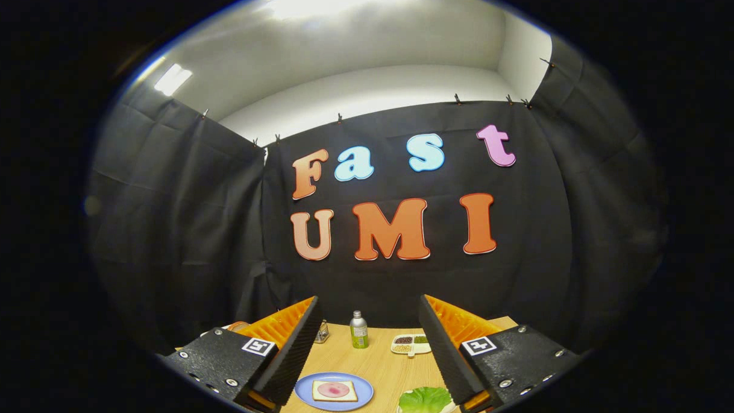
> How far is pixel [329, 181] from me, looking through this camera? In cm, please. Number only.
112.1
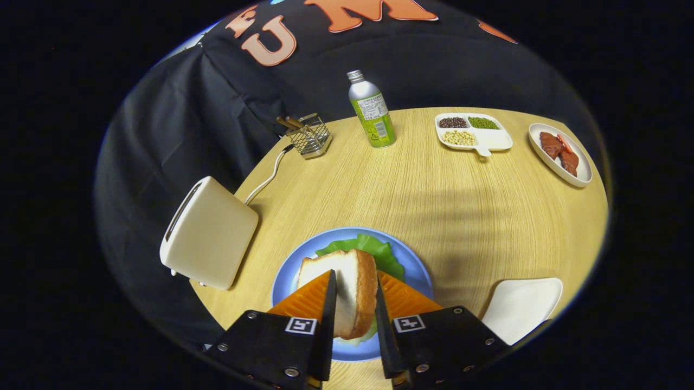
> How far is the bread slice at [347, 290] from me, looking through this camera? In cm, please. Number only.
11.5
